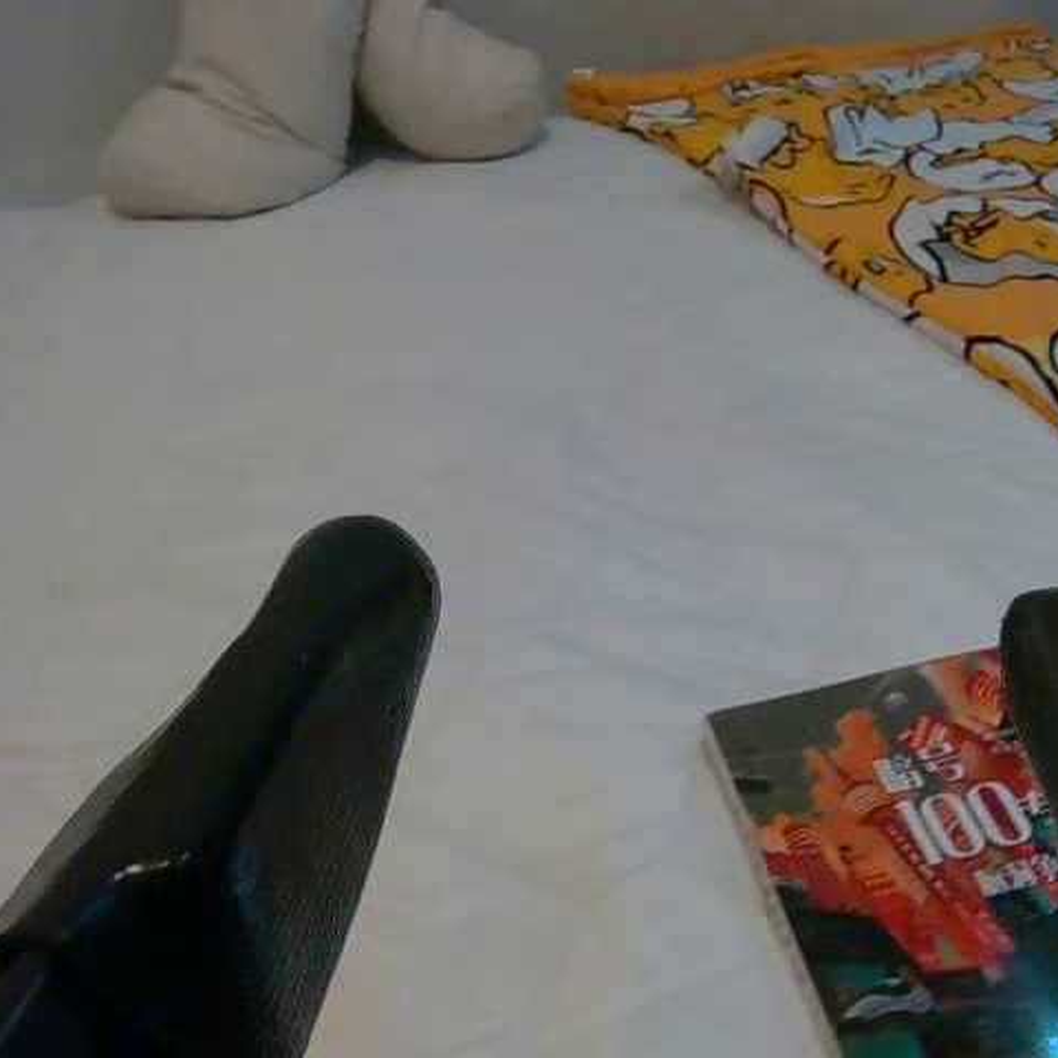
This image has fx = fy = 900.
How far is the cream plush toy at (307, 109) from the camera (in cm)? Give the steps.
Actual size ~ 41.7 cm
Endpoints: (131, 109), (545, 109)
Size in the image = 545 - 131 = 414 px
Depth = focal length * actual size / size in the image = 900 * 41.7 / 414 = 90.7 cm
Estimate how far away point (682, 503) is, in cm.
48.9
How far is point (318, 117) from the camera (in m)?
0.93
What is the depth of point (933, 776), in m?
0.34
